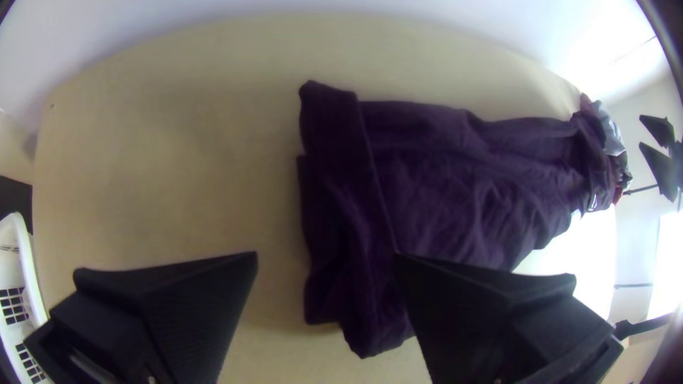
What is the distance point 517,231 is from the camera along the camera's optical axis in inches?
6.45

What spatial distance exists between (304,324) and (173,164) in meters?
0.153

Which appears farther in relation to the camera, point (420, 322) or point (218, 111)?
point (218, 111)

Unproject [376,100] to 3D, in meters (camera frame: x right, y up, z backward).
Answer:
(0.044, 0.082, -0.194)

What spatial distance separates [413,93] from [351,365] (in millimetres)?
242

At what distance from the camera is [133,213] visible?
14.7 centimetres

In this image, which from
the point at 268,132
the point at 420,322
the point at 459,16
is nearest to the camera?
the point at 420,322

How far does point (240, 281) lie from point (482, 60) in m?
0.356

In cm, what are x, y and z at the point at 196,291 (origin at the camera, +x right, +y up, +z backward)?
(-3.8, -2.8, -6.1)

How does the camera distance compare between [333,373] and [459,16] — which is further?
[459,16]

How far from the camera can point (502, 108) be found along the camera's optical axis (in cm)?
22.9

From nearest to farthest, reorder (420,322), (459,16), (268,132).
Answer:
(420,322), (268,132), (459,16)

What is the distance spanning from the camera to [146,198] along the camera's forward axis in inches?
5.94

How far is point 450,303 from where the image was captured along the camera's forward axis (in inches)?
2.58

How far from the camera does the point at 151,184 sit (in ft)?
0.502

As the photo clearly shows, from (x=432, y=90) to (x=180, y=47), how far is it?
0.247 m

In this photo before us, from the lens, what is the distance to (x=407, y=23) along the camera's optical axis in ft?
0.722

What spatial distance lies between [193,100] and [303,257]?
150mm

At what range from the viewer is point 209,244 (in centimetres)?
15.6

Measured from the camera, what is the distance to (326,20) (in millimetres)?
200

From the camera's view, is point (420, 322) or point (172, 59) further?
point (172, 59)

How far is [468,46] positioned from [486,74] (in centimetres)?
4.5

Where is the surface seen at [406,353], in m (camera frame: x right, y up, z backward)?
(0.070, -0.133, -0.169)
